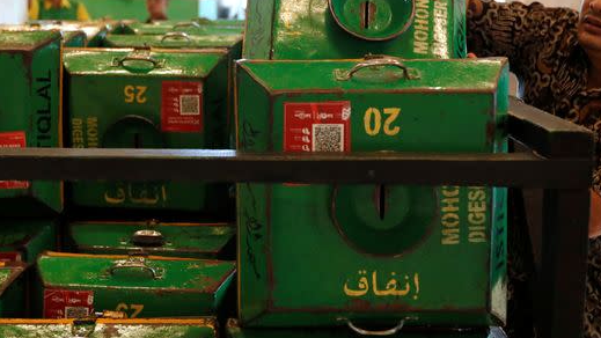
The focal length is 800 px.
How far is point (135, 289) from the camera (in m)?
1.442
